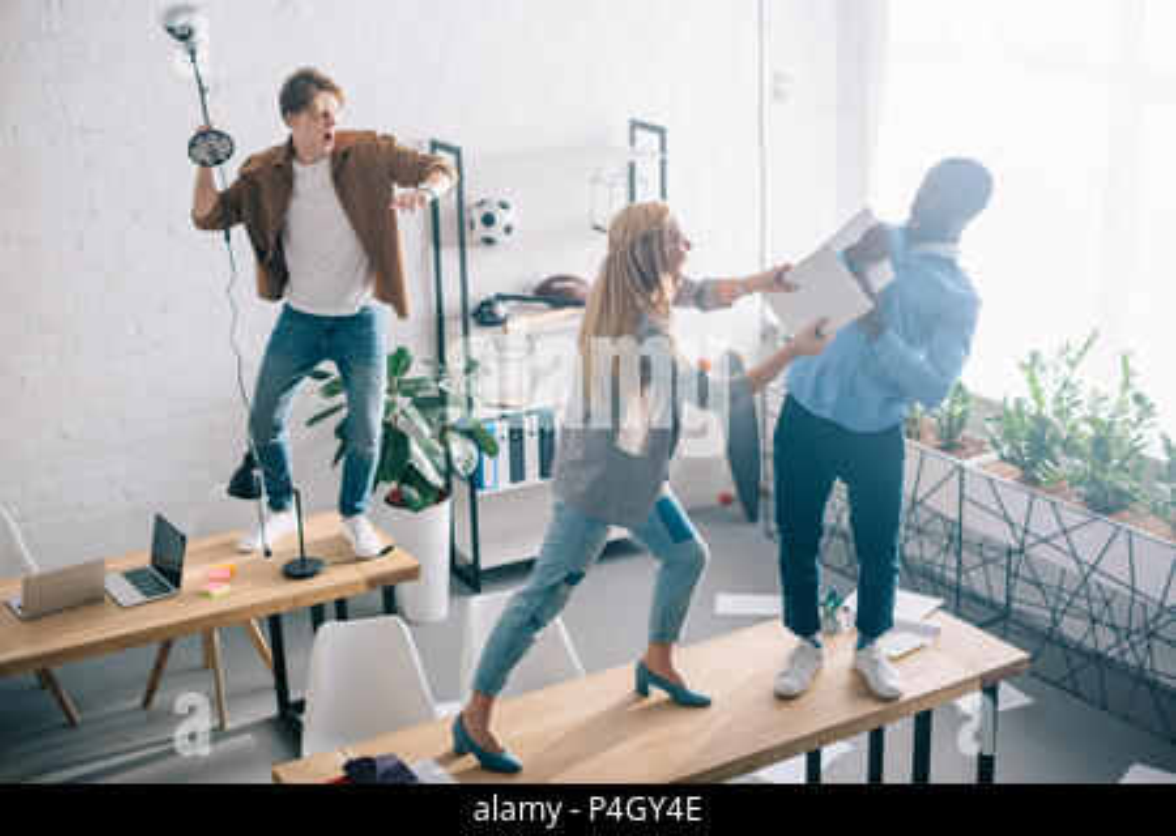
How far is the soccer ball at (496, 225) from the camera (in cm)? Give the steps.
Edge pixels: (493, 198), (493, 246)
True size ≈ 18.2 cm
Size in the image = 246 − 198 = 48 px
Focal length ≈ 1310 px
Distance from the camera = focal length × true size ÷ size in the image = 1310 × 18.2 ÷ 48 = 496.7 cm
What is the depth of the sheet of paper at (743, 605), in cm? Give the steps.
Edge pixels: (714, 603), (782, 606)
True size ≈ 25.4 cm
Size in the image = √((782 − 714)² + (606 − 603)²) = 68 px
Distance from the camera = focal length × true size ÷ size in the image = 1310 × 25.4 ÷ 68 = 489.3 cm
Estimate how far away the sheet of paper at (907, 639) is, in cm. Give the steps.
Edge pixels: (884, 651), (938, 626)
True size ≈ 15.3 cm
Size in the image = √((938 − 884)² + (651 − 626)²) = 60 px
Distance from the camera = focal length × true size ÷ size in the image = 1310 × 15.3 ÷ 60 = 334.1 cm
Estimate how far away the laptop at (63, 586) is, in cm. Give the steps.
Edge pixels: (8, 602), (106, 577)
True size ≈ 27.6 cm
Size in the image = √((106 − 8)² + (602 − 577)²) = 101 px
Distance from the camera = focal length × true size ÷ size in the image = 1310 × 27.6 ÷ 101 = 358.0 cm
